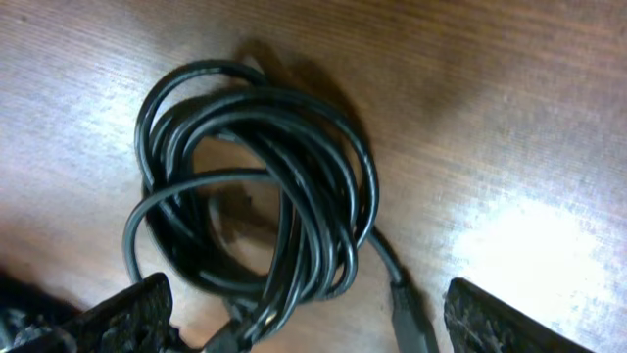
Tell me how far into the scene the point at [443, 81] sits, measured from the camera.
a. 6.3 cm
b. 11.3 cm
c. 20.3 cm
b. 11.3 cm
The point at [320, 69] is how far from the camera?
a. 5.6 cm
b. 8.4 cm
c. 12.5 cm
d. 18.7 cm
c. 12.5 cm
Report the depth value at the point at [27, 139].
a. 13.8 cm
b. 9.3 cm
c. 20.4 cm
c. 20.4 cm
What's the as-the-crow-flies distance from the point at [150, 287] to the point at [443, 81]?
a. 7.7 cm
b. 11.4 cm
b. 11.4 cm
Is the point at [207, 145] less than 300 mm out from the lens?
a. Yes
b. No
a. Yes
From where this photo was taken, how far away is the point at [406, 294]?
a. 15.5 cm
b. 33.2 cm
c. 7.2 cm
a. 15.5 cm
